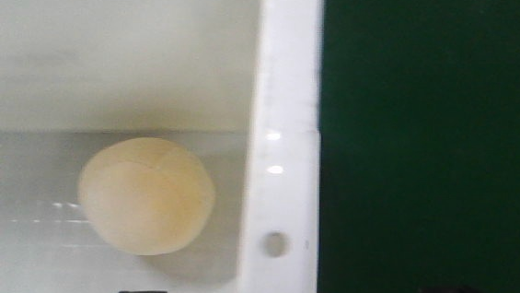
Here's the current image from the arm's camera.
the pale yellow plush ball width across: 7.8 cm.
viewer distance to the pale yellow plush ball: 27.0 cm.
